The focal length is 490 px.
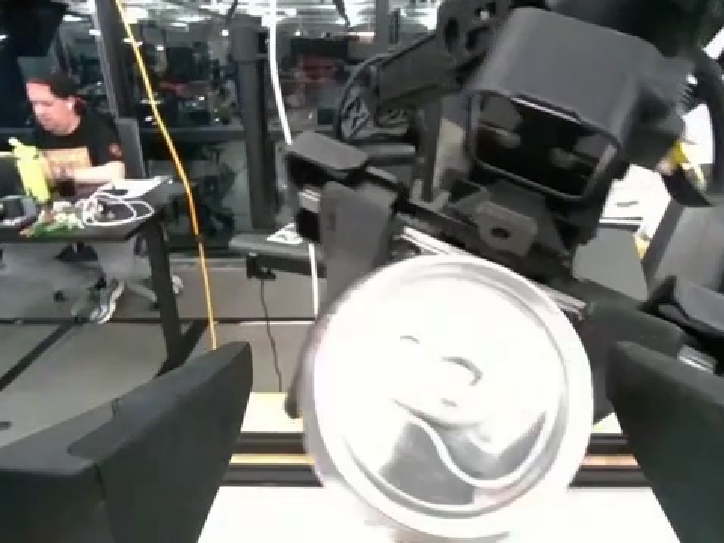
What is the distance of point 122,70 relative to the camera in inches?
115.28

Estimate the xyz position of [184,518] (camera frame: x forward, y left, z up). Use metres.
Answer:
(0.080, 0.029, -0.041)

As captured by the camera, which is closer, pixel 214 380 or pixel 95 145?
pixel 214 380

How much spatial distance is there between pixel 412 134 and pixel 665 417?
1.524 ft

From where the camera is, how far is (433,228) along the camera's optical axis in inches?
7.29

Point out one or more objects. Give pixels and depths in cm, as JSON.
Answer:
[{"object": "person", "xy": [59, 122], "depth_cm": 228.9}]

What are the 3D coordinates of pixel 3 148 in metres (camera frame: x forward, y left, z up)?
(2.058, 1.479, 0.508)

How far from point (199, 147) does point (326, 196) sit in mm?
3220

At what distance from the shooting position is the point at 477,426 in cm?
10.0

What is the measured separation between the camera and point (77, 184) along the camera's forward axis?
6.876 feet

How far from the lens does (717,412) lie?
72 millimetres

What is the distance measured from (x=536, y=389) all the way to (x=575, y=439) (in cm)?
1.2

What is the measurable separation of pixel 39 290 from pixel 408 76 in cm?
316.3

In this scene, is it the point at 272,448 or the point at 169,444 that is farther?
the point at 272,448

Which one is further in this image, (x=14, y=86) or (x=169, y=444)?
(x=14, y=86)

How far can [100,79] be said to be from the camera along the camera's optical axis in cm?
303.4

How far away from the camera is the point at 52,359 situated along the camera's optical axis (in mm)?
2269

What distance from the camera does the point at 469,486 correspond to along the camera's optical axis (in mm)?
96
